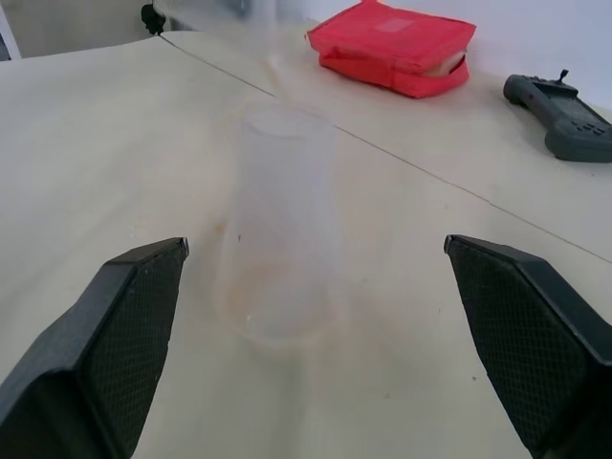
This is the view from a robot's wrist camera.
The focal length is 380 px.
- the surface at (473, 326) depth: 8.7 cm.
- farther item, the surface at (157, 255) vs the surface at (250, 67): The surface at (250, 67).
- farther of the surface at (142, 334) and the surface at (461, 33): The surface at (461, 33).
